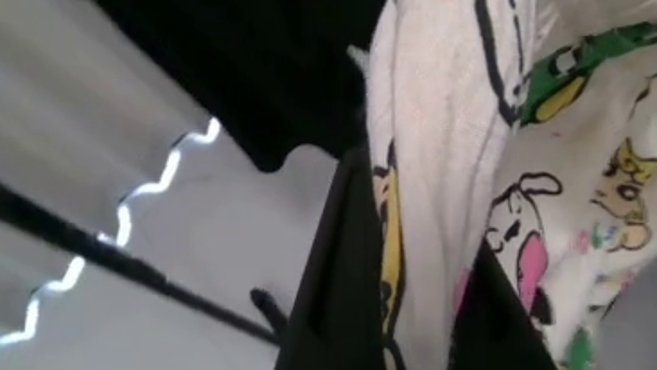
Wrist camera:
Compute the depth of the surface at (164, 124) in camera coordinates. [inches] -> approx. 57.5 in
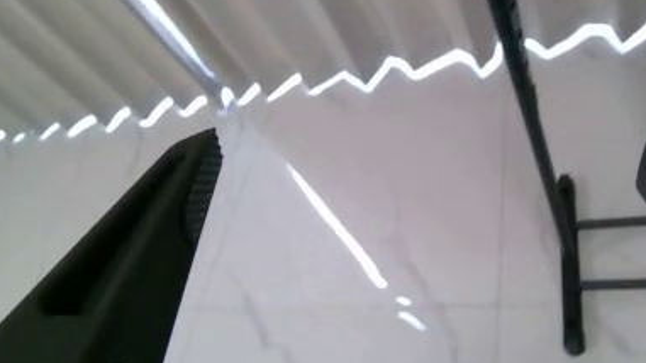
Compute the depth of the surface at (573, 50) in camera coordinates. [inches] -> approx. 54.6 in
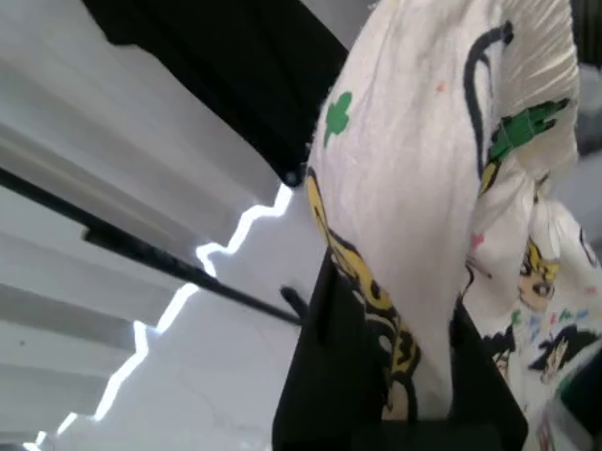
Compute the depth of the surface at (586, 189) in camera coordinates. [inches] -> approx. 40.2 in
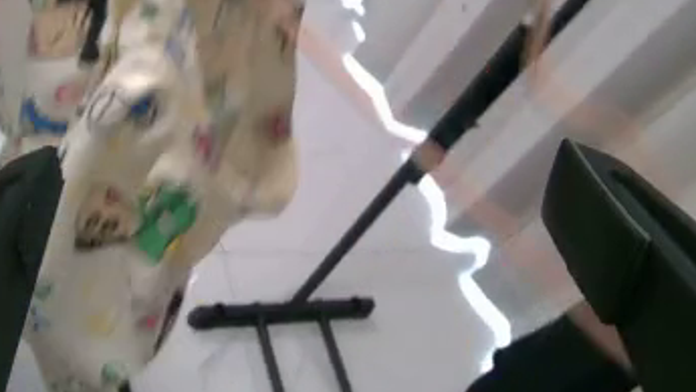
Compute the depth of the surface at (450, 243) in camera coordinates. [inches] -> approx. 64.9 in
